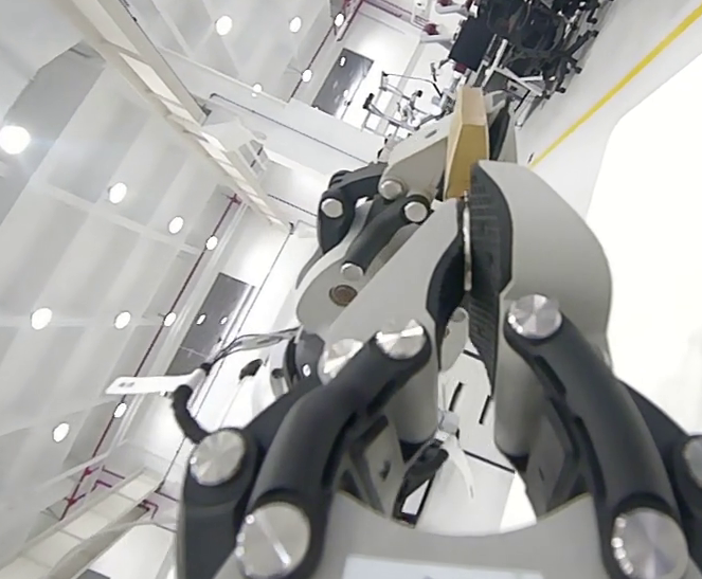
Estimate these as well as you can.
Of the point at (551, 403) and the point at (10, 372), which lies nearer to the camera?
The point at (551, 403).
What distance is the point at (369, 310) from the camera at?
0.3 feet.
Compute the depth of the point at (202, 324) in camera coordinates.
20.1 feet.
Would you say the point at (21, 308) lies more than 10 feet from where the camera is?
Yes.
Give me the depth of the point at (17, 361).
15.1 feet.
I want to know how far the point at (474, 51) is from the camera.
13.5 feet.
